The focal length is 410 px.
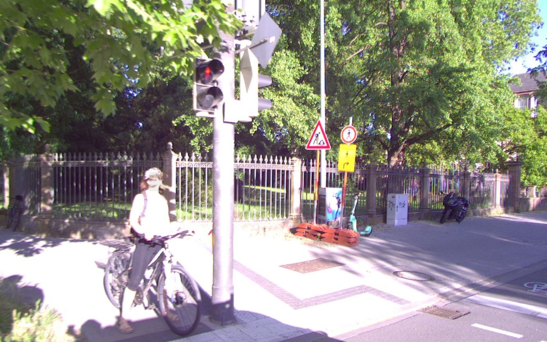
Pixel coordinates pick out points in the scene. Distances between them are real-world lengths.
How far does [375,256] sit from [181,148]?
1990cm

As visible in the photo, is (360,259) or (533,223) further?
(533,223)

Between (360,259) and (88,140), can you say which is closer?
(360,259)

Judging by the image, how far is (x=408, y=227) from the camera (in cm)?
1351

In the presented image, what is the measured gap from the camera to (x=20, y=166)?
1196 cm

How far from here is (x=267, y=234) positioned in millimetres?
10724

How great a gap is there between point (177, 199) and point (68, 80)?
2462cm

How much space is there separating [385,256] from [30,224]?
370 inches

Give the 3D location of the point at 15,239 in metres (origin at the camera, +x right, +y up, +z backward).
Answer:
(-6.45, -1.63, -9.73)

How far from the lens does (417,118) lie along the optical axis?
78.5 ft

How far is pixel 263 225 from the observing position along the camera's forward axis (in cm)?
1061

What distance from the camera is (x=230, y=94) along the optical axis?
464cm

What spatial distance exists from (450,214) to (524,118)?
13.0 meters

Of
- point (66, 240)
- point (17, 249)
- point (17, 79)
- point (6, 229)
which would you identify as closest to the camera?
point (17, 79)

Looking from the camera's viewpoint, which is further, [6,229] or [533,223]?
[533,223]

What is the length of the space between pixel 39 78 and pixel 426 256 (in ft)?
26.1

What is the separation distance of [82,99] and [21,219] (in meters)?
9.26

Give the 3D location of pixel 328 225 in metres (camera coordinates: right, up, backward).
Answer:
(1.39, -1.35, -10.60)

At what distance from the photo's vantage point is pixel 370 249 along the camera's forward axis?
9356 mm

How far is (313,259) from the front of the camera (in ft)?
26.7

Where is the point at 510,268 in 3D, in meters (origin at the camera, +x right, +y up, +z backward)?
(4.67, -1.88, -8.38)

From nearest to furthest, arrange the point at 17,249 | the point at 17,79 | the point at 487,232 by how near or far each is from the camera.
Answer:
the point at 17,79 < the point at 17,249 < the point at 487,232

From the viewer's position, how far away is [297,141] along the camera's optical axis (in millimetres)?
13844
